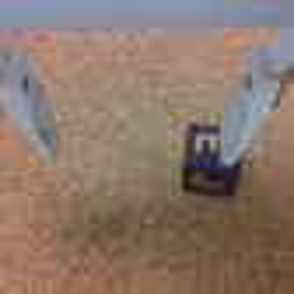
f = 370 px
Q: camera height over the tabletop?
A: Around 22.8 cm
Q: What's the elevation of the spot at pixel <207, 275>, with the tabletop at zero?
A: Around 0.0 cm
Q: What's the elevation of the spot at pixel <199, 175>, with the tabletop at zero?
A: Around 2.3 cm
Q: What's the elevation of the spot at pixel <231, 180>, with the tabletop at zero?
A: Around 2.2 cm
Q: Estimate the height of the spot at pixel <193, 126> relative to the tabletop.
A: Around 3.4 cm
